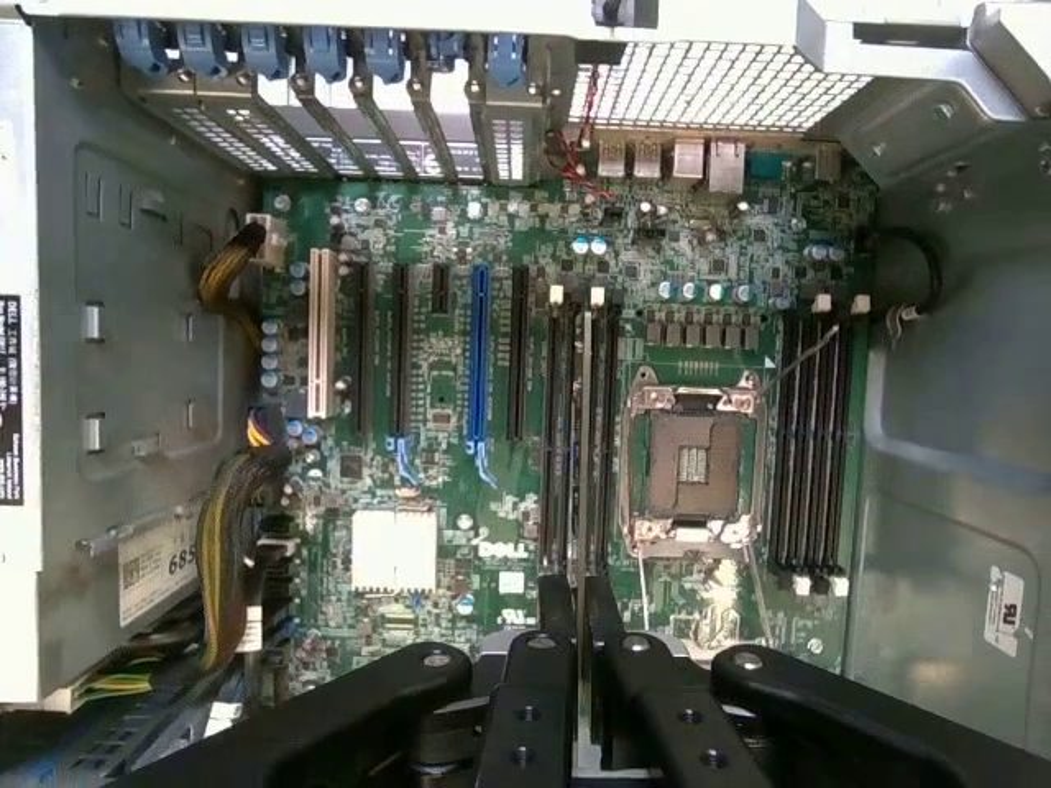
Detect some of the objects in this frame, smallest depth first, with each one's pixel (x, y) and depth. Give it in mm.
black yellow cable bundle: [225, 537], 264 mm
black yellow cable bundle: [215, 283], 273 mm
black yellow cable bundle: [258, 437], 313 mm
white PCI slot: [322, 263], 327 mm
black PCIe slot: [362, 274], 332 mm
blue PCIe slot: [480, 306], 334 mm
black RAM slot: [440, 273], 334 mm
black PCIe slot: [519, 302], 334 mm
black RAM slot: [401, 286], 336 mm
black PCIe slot: [606, 335], 337 mm
green motherboard: [417, 335], 339 mm
black PCIe slot: [844, 340], 339 mm
black PCIe slot: [805, 373], 342 mm
black PCIe slot: [823, 430], 344 mm
black RAM slot: [567, 465], 344 mm
black RAM slot: [552, 537], 346 mm
black PCIe slot: [780, 514], 348 mm

